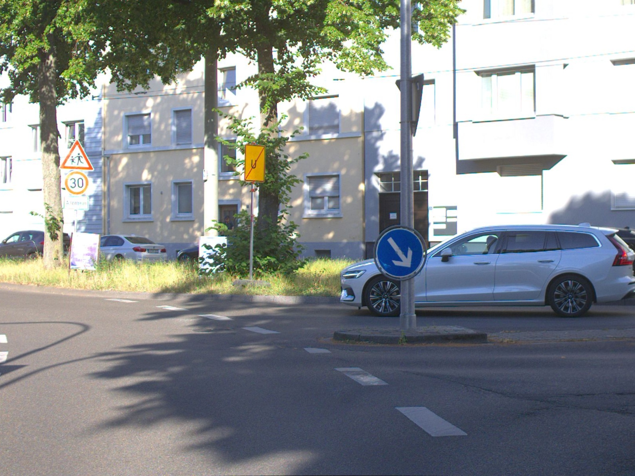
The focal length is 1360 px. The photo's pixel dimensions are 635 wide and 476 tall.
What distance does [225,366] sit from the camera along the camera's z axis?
14.3 meters

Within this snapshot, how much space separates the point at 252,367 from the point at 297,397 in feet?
8.20

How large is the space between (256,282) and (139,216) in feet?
103

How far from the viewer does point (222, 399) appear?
11703 millimetres

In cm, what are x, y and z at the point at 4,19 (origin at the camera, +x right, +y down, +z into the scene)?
(-722, -501, 3139)

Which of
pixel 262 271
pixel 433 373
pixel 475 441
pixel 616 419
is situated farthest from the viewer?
pixel 262 271

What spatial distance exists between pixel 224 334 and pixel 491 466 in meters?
10.7

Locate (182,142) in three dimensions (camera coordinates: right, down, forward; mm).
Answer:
(-5540, -3876, 55837)

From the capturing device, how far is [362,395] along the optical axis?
38.5ft

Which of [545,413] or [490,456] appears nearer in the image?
[490,456]

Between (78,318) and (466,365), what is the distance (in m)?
10.1

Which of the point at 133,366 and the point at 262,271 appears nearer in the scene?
the point at 133,366

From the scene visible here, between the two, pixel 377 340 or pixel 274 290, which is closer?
pixel 377 340

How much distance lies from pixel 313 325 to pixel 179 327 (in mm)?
2074

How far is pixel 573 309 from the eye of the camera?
20716mm

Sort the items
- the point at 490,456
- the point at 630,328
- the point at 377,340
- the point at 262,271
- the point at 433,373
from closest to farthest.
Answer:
the point at 490,456, the point at 433,373, the point at 377,340, the point at 630,328, the point at 262,271

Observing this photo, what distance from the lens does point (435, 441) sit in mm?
9213

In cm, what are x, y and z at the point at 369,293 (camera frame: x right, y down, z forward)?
(82, 87, 2156)

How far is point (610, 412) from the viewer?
419 inches

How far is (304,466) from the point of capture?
8512 mm

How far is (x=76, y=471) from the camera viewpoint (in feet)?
27.6

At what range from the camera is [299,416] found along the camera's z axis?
10.5m

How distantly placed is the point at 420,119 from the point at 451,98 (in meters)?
1.68
